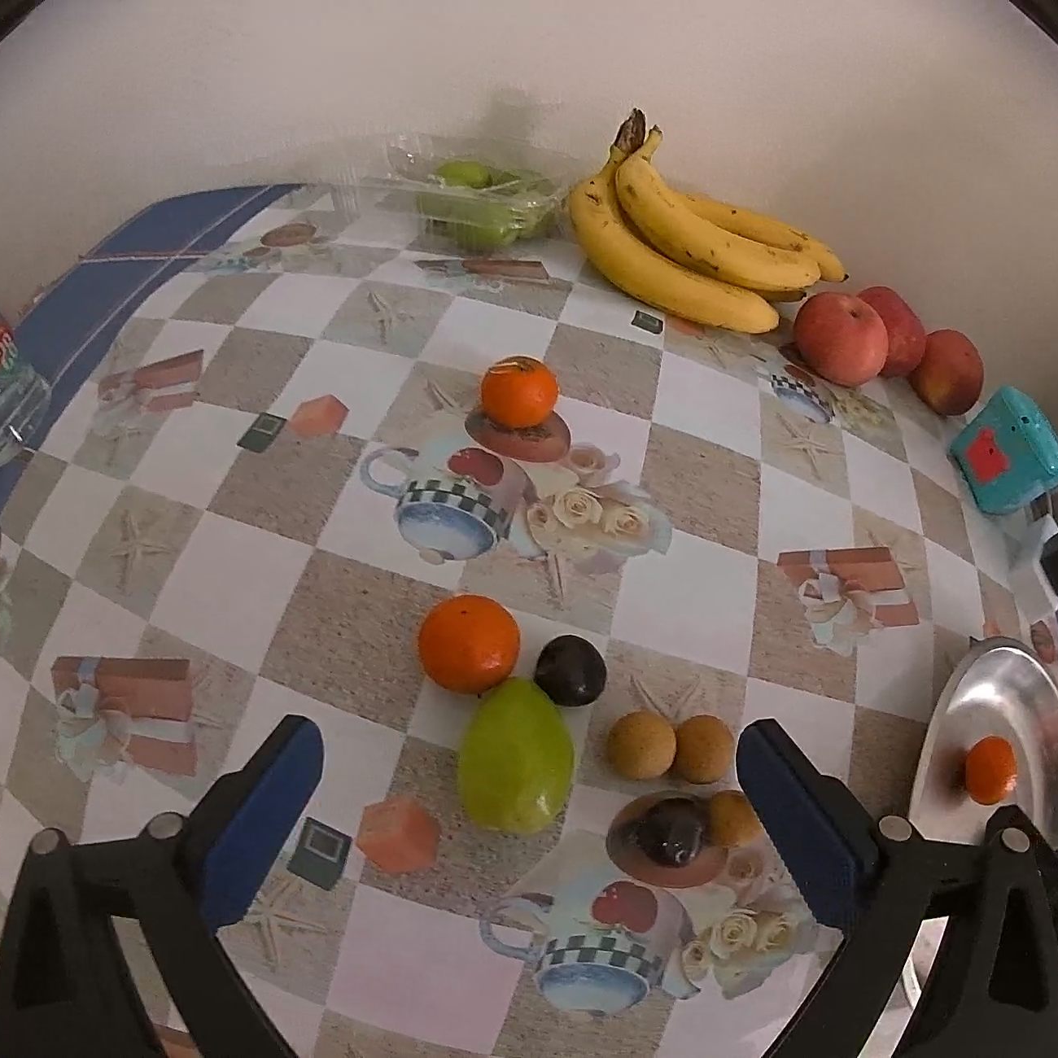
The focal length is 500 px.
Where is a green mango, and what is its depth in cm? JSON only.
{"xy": [518, 754], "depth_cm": 15.1}
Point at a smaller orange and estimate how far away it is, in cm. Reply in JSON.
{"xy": [518, 391], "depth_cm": 22.3}
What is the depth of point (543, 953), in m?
0.15
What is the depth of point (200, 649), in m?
0.18
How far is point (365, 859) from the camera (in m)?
0.16
